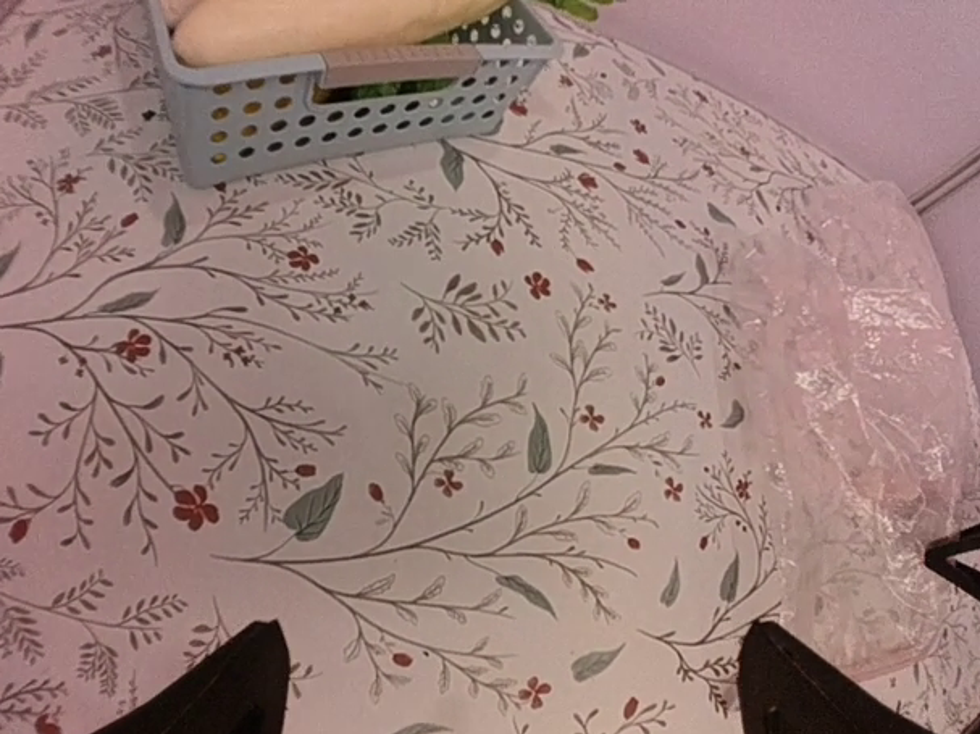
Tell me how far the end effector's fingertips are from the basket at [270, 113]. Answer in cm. 23.6 centimetres.
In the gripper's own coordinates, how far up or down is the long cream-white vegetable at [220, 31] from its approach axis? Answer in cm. 13.9 centimetres up.
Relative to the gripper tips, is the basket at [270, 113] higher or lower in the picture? Higher.
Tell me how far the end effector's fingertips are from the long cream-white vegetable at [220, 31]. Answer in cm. 23.1 centimetres.
